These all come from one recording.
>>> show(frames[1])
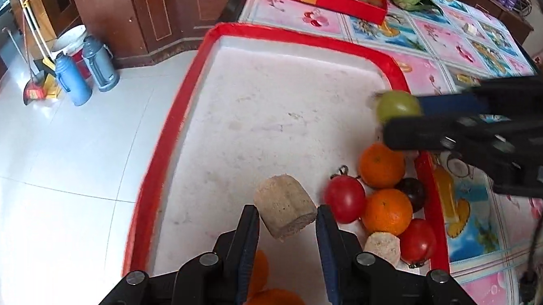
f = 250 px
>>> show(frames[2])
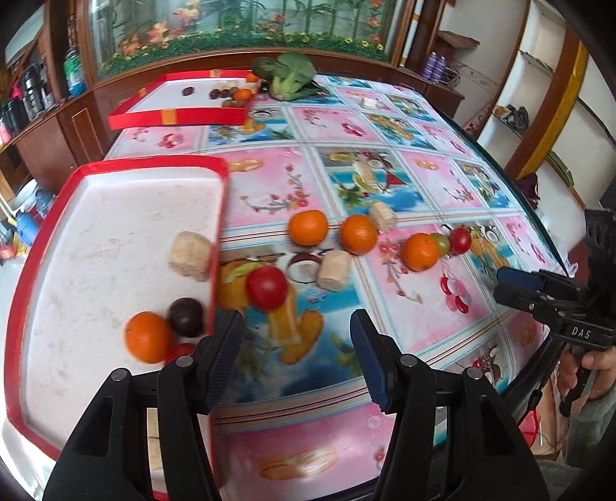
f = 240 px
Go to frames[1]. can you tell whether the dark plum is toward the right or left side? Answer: right
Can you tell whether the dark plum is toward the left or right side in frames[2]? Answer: left
